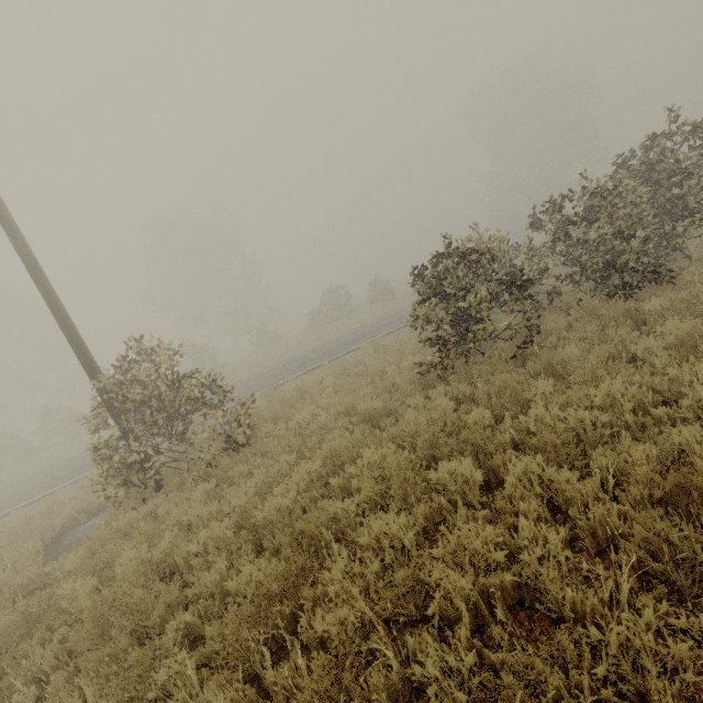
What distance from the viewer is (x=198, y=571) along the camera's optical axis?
197 inches

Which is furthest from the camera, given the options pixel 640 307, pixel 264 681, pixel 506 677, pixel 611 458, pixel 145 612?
pixel 640 307

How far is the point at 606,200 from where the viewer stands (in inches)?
300

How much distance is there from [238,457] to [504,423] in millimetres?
5635

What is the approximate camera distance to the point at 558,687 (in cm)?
226

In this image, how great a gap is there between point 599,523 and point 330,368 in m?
9.96

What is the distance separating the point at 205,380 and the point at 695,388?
8497mm

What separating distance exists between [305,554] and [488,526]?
204 cm

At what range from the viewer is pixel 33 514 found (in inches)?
426

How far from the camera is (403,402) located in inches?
329

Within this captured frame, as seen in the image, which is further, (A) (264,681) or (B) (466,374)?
(B) (466,374)

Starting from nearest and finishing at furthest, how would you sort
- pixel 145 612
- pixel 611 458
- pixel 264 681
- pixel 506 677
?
pixel 506 677 < pixel 264 681 < pixel 611 458 < pixel 145 612

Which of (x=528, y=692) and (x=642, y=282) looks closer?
(x=528, y=692)

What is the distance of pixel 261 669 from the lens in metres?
3.19

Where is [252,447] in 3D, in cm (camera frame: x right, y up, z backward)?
(-258, -250, -913)

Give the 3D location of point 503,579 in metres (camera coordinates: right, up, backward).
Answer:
(1.31, -1.96, -3.02)

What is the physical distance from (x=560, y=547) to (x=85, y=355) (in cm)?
894

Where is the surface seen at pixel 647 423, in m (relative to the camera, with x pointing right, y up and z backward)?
(3.65, -0.89, -4.33)

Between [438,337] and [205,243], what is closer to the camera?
[438,337]

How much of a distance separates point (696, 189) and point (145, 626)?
12858 mm
